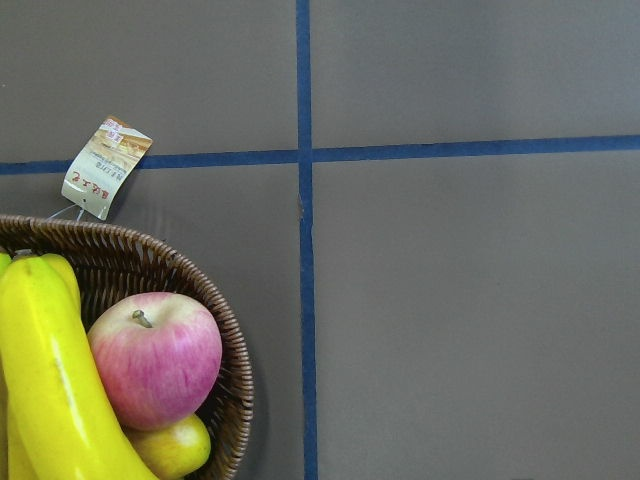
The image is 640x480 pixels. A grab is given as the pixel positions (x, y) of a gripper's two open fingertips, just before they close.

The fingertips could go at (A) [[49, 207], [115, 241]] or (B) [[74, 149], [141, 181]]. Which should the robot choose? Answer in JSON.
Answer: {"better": "B", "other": "slips"}

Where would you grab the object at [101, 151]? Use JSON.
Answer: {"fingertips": [[70, 158], [140, 184]]}

